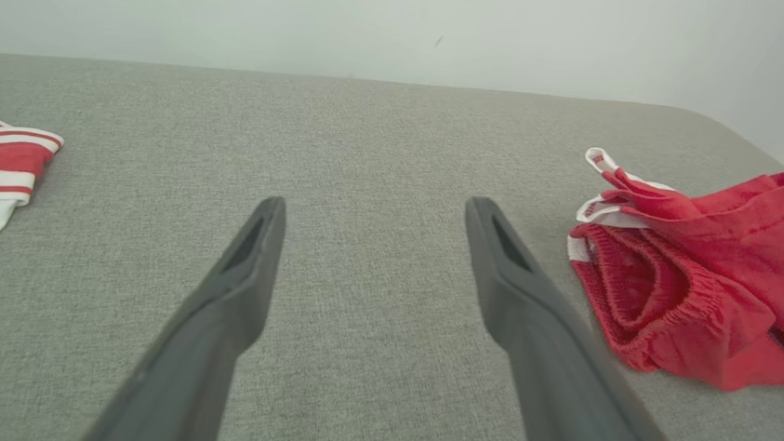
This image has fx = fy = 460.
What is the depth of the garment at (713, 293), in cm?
24.0
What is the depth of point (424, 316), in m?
0.236
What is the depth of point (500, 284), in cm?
7.8
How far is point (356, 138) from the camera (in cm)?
35.4
